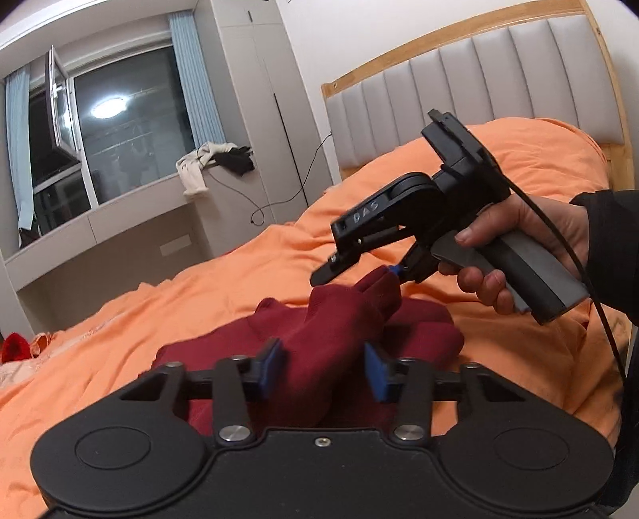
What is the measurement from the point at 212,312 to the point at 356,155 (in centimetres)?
128.7

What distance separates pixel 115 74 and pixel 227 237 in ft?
6.639

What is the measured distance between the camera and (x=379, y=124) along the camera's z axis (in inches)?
50.10

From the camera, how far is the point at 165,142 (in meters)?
2.153

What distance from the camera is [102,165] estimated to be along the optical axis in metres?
1.837

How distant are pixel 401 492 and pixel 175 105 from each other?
2.981 metres

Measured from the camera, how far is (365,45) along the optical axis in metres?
1.325

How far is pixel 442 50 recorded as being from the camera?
0.847 m

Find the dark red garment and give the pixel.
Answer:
(340, 327)

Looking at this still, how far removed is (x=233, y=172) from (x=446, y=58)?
54.71 inches

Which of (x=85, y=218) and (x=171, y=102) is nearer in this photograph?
(x=85, y=218)

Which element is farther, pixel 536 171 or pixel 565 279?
pixel 536 171

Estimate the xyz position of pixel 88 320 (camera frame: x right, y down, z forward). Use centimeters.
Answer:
(-95.7, 16.9, 90.0)

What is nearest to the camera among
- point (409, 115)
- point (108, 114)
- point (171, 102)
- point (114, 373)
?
point (114, 373)

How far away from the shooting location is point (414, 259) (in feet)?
0.848

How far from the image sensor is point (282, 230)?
0.683m

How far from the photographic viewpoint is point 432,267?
26.2 centimetres

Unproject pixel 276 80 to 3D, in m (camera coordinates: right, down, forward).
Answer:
(-0.375, -1.417, 1.784)

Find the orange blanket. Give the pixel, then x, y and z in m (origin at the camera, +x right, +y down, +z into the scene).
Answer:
[224,287], at (-0.199, 0.018, 0.547)
